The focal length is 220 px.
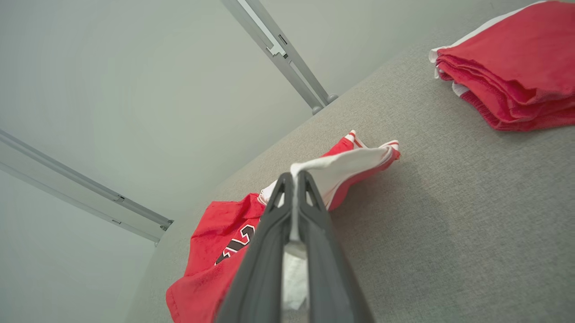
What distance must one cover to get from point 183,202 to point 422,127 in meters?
1.11

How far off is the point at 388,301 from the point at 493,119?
0.677 feet

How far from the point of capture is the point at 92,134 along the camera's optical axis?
0.83 meters

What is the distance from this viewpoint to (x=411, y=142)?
27.1 cm

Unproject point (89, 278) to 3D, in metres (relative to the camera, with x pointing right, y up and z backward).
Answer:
(-0.743, -0.447, -0.785)

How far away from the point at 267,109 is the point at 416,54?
1.732 ft

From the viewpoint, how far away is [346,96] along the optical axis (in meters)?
0.46

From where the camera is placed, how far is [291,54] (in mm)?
712

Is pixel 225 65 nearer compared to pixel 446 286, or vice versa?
pixel 446 286

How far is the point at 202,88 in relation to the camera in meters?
0.76

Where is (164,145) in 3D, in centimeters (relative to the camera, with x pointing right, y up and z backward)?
(-50.1, 5.8, -89.0)

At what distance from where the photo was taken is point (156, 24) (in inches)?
25.14

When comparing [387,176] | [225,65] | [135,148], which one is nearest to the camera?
[387,176]

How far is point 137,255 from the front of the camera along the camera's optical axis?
96.5cm

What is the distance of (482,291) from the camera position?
0.527ft

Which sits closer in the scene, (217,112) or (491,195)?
(491,195)

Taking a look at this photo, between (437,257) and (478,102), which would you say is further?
(478,102)

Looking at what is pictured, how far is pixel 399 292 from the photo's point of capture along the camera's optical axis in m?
0.19

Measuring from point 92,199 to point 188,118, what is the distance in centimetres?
61.6

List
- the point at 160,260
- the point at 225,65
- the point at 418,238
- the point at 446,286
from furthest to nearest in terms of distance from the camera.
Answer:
1. the point at 225,65
2. the point at 160,260
3. the point at 418,238
4. the point at 446,286

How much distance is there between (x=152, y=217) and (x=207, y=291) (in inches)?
39.25

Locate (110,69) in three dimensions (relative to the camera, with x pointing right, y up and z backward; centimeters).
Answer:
(-58.0, 29.5, -70.0)

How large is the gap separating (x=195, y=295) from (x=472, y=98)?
0.45 m
